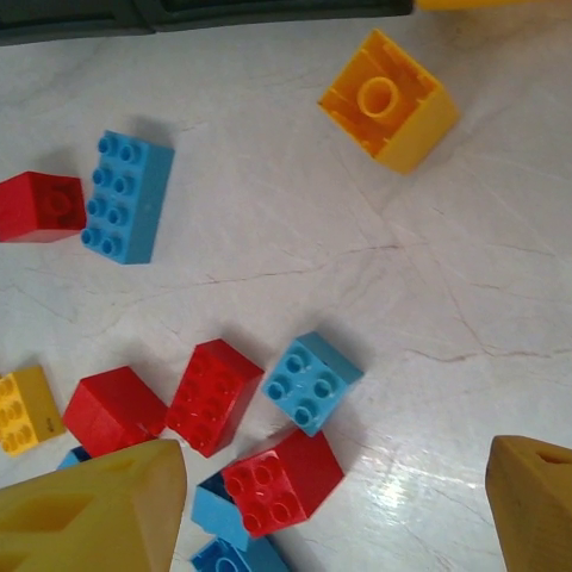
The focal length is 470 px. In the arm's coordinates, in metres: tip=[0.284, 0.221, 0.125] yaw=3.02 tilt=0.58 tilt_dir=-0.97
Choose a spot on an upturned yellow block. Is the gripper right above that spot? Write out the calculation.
Upturned yellow block: at (387, 97)
Where the gripper would land: (441, 362)
Offset right in the picture ≈ -0.010 m
Offset up in the picture ≈ 0.099 m
Picture right, in the arm's axes = (cos(yaw), sin(yaw)) = (cos(3.02), sin(3.02)) = (-0.993, 0.121)
Picture up, in the arm's axes = (-sin(yaw), cos(yaw)) = (-0.121, -0.993)
Move = offset right * picture right + offset up * picture up = -0.010 * (-0.993, 0.121) + 0.099 * (-0.121, -0.993) = (-0.002, -0.100) m
Goal = tip + move = (0.284, 0.221) + (-0.002, -0.100) = (0.282, 0.121) m
Distance to move = sqrt((-0.002)^2 + (-0.100)^2) = 0.100 m
Lined up (within 0.02 m)? 0.100 >= 0.02, so no
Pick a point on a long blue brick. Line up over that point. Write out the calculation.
Long blue brick: at (129, 193)
Where the gripper would land: (441, 362)
Offset right in the picture ≈ -0.150 m
Offset up in the picture ≈ 0.079 m
Picture right, in the arm's axes = (cos(yaw), sin(yaw)) = (cos(3.02), sin(3.02)) = (-0.993, 0.121)
Picture up, in the arm's axes = (-sin(yaw), cos(yaw)) = (-0.121, -0.993)
Move = offset right * picture right + offset up * picture up = -0.150 * (-0.993, 0.121) + 0.079 * (-0.121, -0.993) = (0.139, -0.097) m
Goal = tip + move = (0.284, 0.221) + (0.139, -0.097) = (0.423, 0.124) m
Distance to move = sqrt(0.139^2 + (-0.097)^2) = 0.169 m
Already lined up (within 0.02 m)? 0.169 >= 0.02, so no
